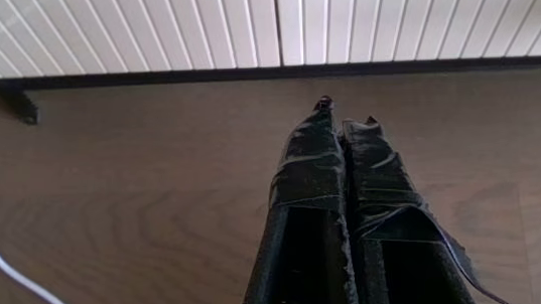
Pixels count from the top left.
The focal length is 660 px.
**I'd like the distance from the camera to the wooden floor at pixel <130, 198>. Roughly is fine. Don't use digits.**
seventy-three centimetres

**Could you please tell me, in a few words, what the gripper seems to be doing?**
Possibly reaching towards white ribbed panelling

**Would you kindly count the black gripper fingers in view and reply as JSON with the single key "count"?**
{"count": 2}

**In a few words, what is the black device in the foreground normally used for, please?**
Gripping and holding objects

